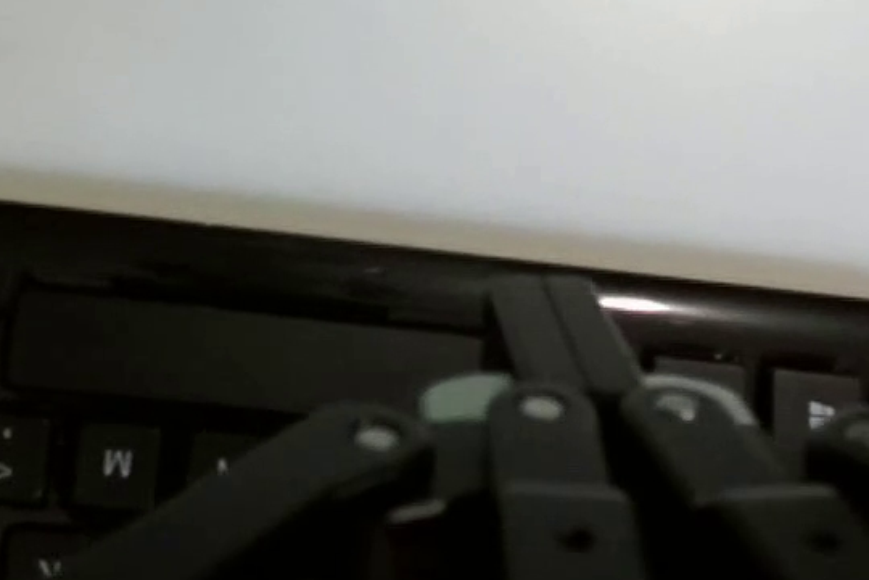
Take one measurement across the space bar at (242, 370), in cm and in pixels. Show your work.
Actual size ≈ 1.7 cm
Opposite edges: (239, 408), (248, 313)
Apparent size = √((248 − 239)² + (408 − 313)²) = 95 px
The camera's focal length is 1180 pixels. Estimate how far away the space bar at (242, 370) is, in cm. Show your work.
Depth = focal length × actual size / apparent size = 1180 × 1.7 / 95 = 21.1 cm
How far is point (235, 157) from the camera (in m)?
0.229
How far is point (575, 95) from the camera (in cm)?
24.0
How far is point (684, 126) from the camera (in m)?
0.243
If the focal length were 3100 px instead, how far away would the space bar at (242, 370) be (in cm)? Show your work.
Depth = focal length × actual size / apparent size = 3100 × 1.7 / 95 = 55.5 cm
